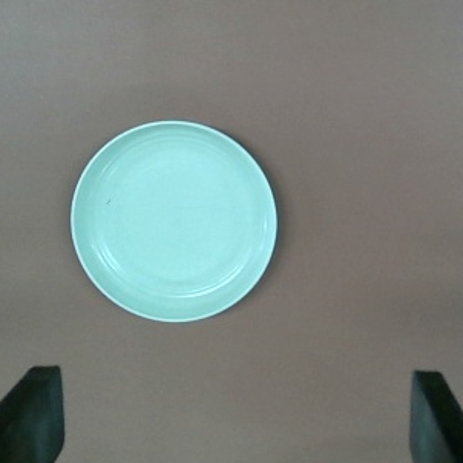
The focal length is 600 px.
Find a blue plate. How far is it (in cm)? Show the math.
Location: (174, 215)
Edge pixels: (71, 221), (276, 221)
Size in pixels = 276 - 71 = 205 px
True size ≈ 20.0 cm
Depth = focal length * true size / size in pixels = 600 * 20.0 / 205 = 58.5 cm
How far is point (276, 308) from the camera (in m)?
0.61
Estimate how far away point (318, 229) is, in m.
0.60
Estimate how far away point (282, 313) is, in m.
0.61
